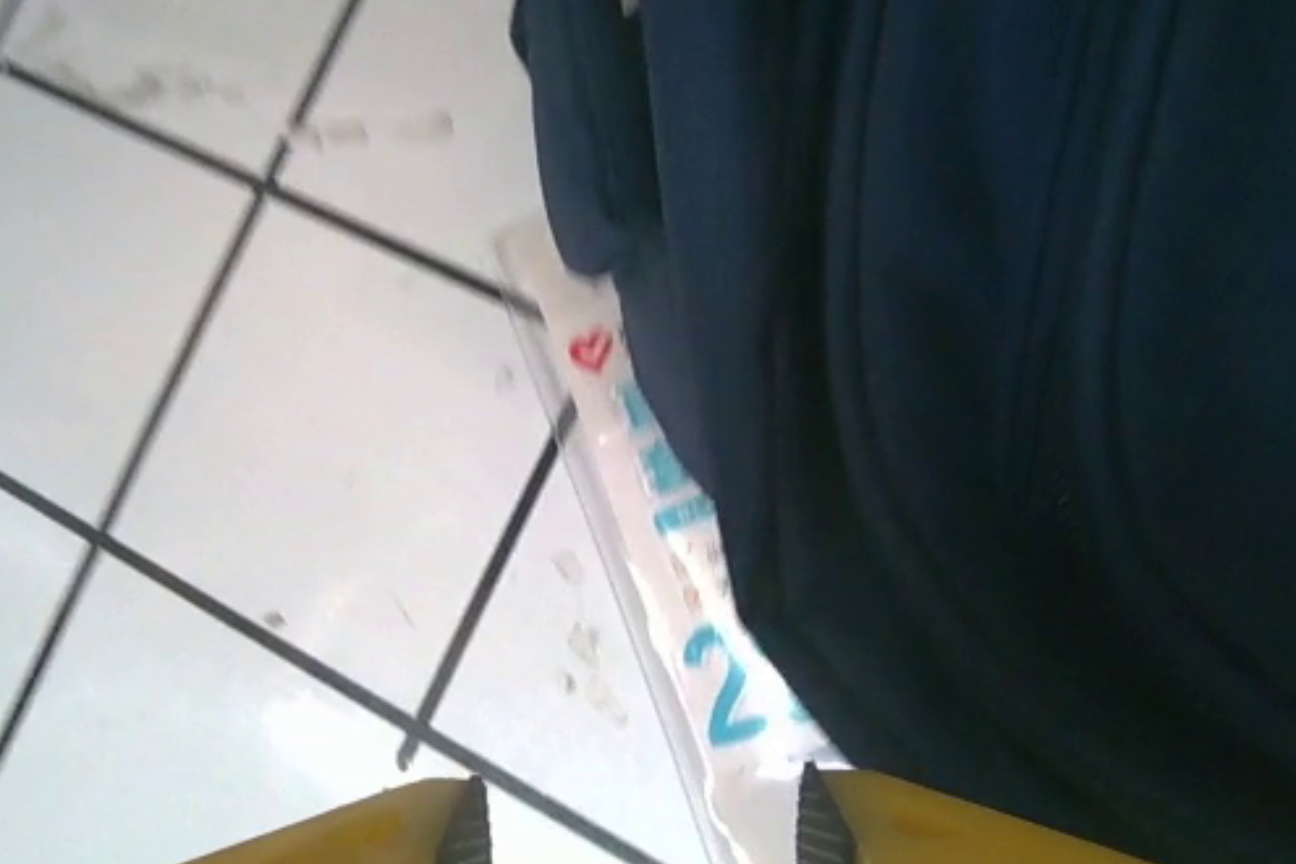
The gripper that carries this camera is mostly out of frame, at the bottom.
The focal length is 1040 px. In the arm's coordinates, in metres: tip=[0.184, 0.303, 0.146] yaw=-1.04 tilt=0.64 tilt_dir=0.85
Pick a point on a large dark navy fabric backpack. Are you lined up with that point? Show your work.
Large dark navy fabric backpack: at (1001, 150)
Spot straight below the gripper: (781, 694)
Error right in the image ≈ 0.039 m
Error up in the image ≈ 0.076 m
Image right, in the arm's axes = (cos(yaw), sin(yaw)) = (cos(-1.04), sin(-1.04)) = (0.506, -0.862)
Image up, in the arm's axes = (-sin(yaw), cos(yaw)) = (0.862, 0.506)
Move = error right × image right + error up × image up = 0.039 × (0.506, -0.862) + 0.076 × (0.862, 0.506) = (0.085, 0.005) m
Goal = tip + move = (0.184, 0.303) + (0.085, 0.005) = (0.269, 0.308) m
Distance to move = √(0.085² + 0.005²) = 0.085 m
Lined up (within 0.02 m)? 0.085 ≥ 0.02, so no
